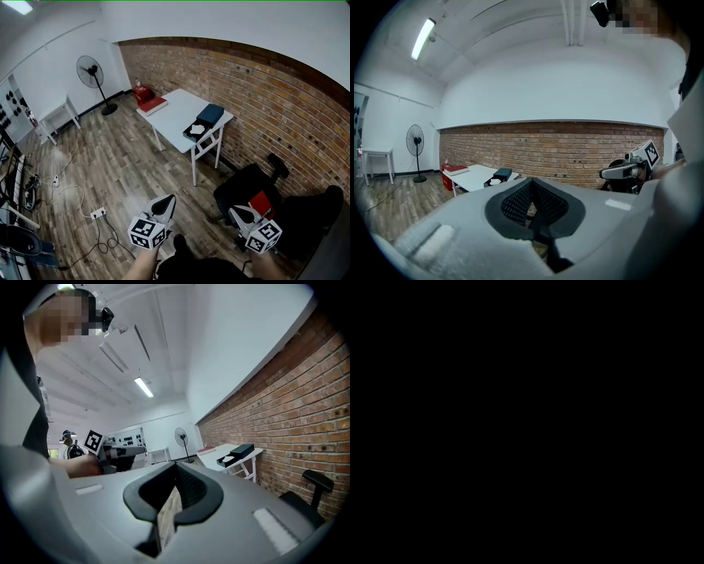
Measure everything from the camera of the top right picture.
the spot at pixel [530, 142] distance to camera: 103.6 cm
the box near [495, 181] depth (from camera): 68.0 cm
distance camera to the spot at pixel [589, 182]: 78.6 cm
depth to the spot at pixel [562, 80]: 81.9 cm
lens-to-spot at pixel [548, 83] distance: 86.7 cm
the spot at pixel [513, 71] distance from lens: 103.7 cm
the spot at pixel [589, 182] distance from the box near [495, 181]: 103.9 cm
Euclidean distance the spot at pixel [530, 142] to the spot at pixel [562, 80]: 84.3 cm
